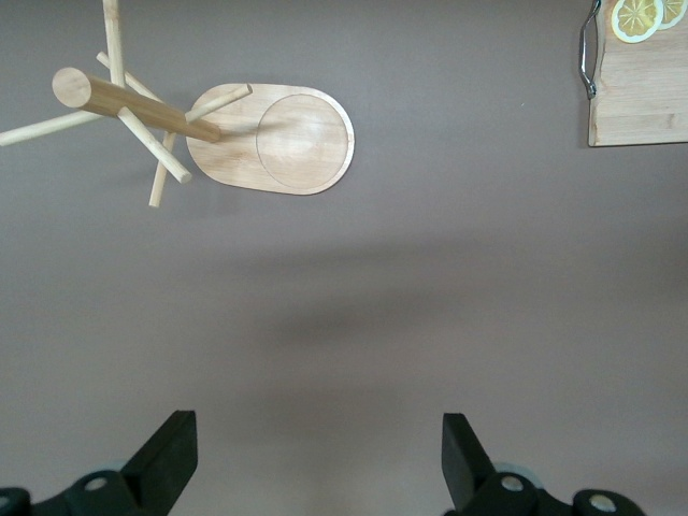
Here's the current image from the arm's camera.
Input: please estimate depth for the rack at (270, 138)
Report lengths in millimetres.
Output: 535 mm
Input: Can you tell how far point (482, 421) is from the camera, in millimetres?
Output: 632 mm
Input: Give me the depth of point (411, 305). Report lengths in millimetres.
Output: 592 mm
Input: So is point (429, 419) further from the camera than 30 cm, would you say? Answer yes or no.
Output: Yes
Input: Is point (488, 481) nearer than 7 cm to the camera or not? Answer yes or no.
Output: No
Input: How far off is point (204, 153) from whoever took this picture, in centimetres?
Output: 54.0 cm
